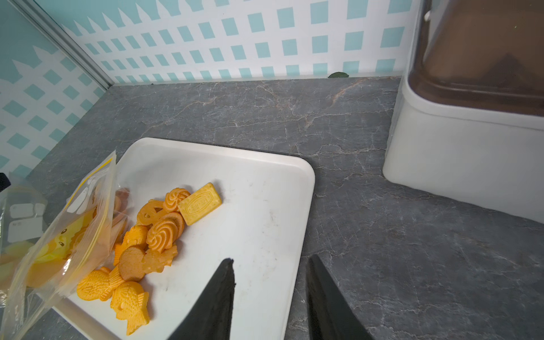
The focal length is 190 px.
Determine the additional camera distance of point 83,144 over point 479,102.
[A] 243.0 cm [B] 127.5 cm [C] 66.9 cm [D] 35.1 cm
[D]

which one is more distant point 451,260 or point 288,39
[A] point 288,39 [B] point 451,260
[A]

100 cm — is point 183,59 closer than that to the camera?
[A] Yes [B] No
[A]

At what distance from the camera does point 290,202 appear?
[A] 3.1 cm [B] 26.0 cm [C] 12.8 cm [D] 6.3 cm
[B]

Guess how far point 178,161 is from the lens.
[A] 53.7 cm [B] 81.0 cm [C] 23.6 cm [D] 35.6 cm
[D]

